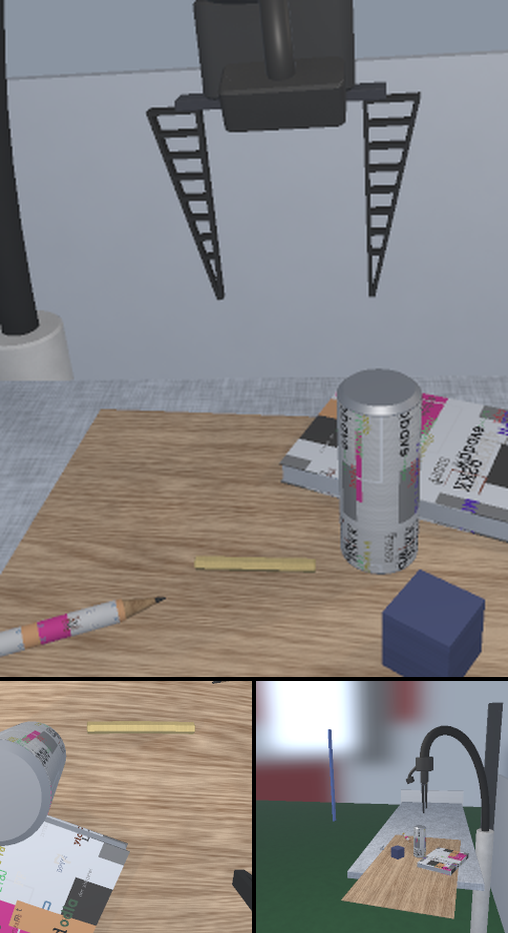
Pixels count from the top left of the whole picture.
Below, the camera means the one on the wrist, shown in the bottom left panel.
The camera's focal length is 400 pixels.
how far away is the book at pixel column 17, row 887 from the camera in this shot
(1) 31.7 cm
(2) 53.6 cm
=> (1) 31.7 cm
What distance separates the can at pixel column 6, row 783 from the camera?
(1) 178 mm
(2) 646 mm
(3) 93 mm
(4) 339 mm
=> (1) 178 mm
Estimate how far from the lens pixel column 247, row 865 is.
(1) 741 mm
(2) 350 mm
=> (2) 350 mm
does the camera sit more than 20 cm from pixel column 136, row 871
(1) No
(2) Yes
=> (2) Yes
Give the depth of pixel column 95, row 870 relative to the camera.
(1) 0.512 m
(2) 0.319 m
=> (2) 0.319 m
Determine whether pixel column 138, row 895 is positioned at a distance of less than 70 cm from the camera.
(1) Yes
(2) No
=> (1) Yes
